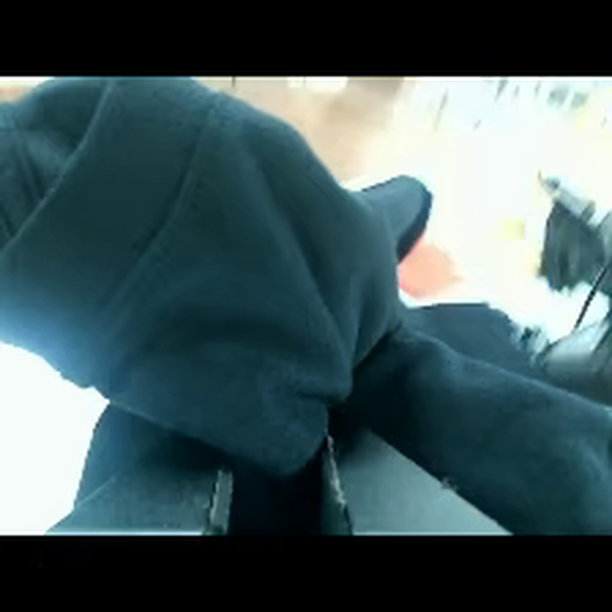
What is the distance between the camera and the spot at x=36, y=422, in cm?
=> Maybe 68.3 cm.
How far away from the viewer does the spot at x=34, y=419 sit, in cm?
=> Around 68.4 cm.
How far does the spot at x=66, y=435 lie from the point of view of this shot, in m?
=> Maybe 0.685 m.
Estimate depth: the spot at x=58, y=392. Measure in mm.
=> I'd estimate 719 mm.
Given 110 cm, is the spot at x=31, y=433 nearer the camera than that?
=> Yes
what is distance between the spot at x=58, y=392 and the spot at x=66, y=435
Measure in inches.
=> I'd say 2.3 in.
